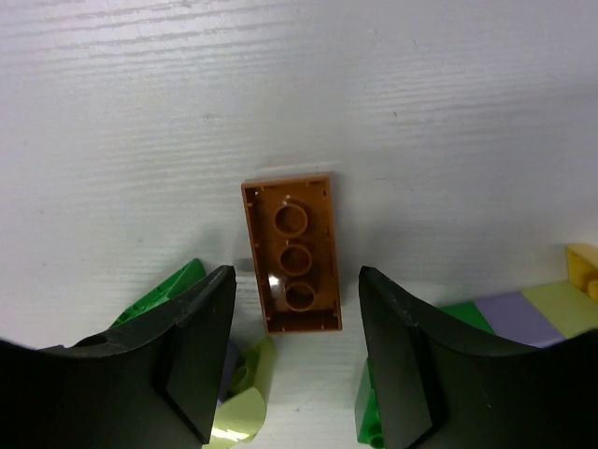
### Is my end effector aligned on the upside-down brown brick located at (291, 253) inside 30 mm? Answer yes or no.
Yes.

